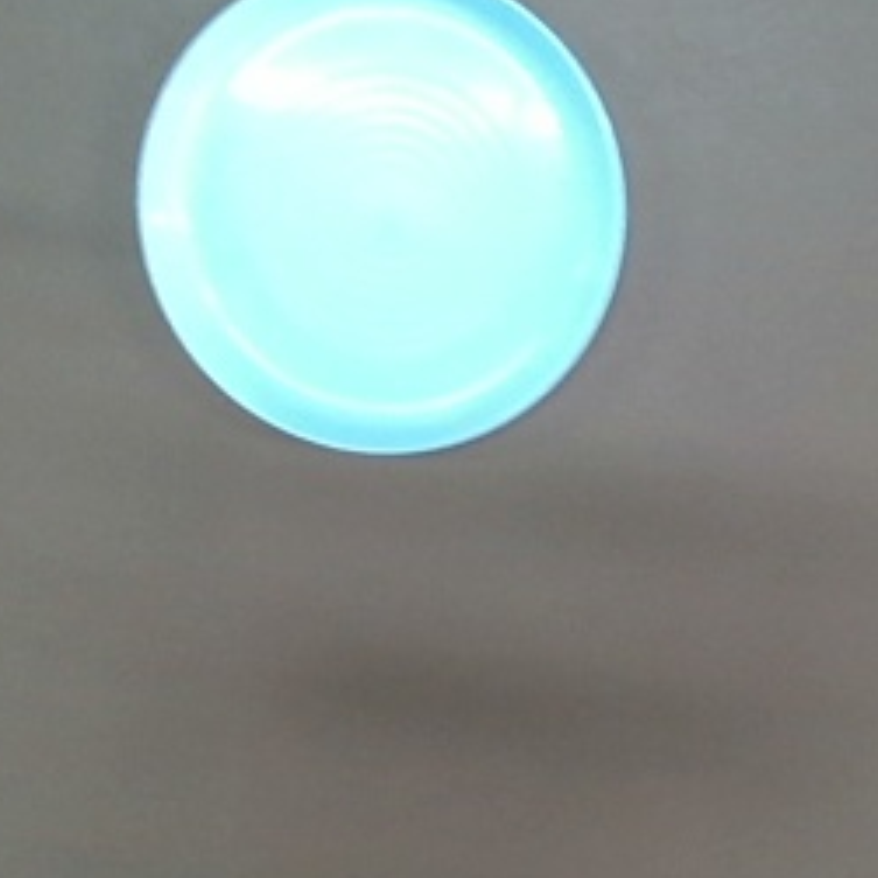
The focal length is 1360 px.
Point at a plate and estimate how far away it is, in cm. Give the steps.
Location: (383, 201)
Edge pixels: (138, 206), (627, 206)
Size in the image = 627 − 138 = 489 px
True size ≈ 18.8 cm
Depth = focal length × true size / size in the image = 1360 × 18.8 / 489 = 52.3 cm
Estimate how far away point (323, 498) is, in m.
0.56
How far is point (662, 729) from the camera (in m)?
0.58
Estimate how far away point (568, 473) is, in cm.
55.9
